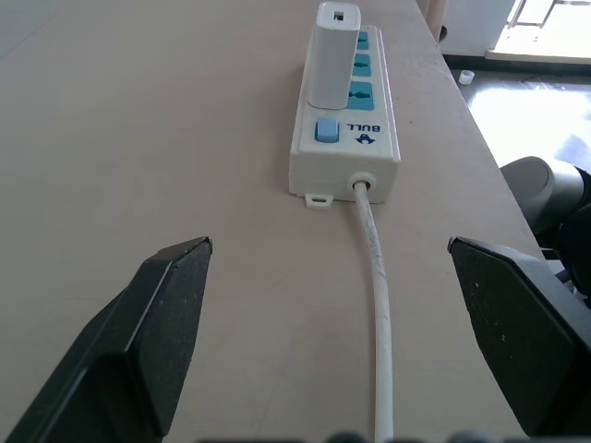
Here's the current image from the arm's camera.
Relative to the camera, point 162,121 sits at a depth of 0.26 m.
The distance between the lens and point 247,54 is 0.34 m.
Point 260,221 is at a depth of 0.20 m.
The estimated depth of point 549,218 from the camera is 0.36 m.
